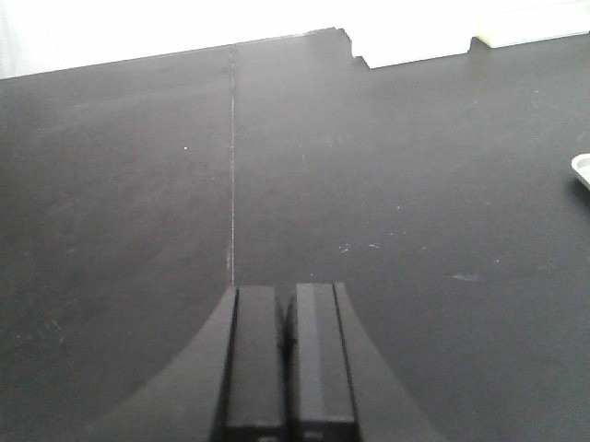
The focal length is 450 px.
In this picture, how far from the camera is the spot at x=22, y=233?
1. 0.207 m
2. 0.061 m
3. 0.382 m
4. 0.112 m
3.
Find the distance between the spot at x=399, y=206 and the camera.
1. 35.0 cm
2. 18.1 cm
1.
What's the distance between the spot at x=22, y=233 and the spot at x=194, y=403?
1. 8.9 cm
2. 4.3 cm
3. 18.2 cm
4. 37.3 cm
4.
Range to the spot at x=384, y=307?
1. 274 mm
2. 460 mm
1.
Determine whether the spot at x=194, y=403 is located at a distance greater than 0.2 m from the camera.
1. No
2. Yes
1.
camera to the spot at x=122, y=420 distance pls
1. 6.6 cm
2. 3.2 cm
1.
